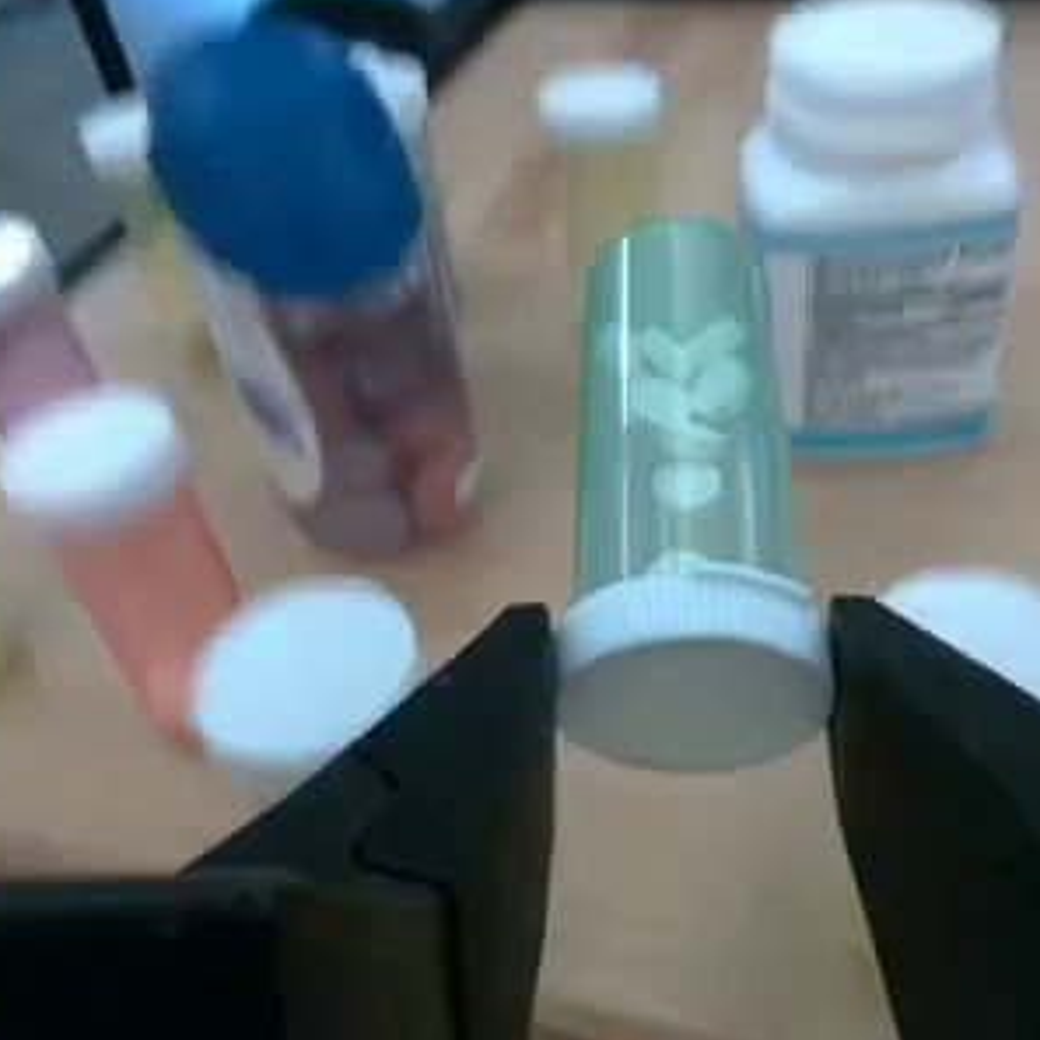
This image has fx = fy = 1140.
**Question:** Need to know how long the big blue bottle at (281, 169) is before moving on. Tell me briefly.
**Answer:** The longest visible dimension of the big blue bottle at (281, 169) is 0.100 m.

